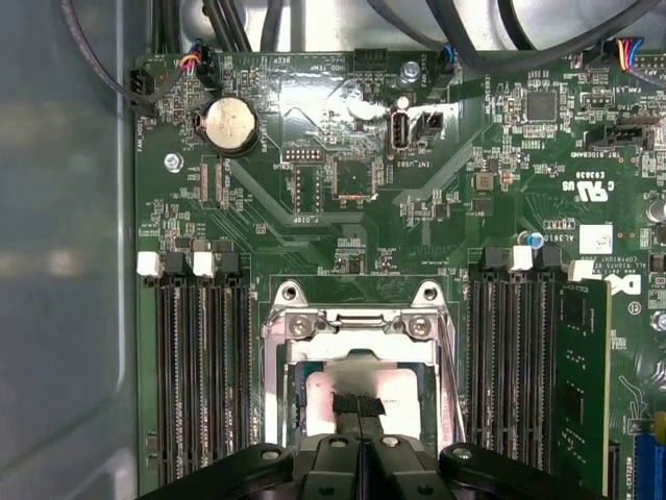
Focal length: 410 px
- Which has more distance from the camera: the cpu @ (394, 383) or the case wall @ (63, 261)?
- The cpu.
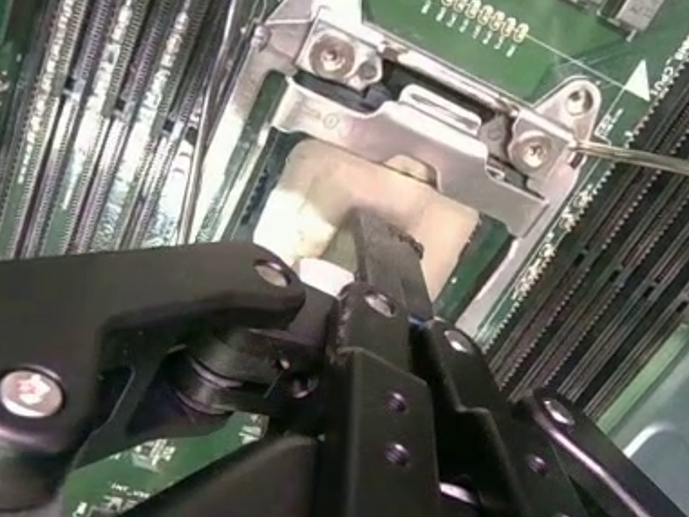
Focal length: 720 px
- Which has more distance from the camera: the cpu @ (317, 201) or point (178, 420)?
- The cpu @ (317, 201).
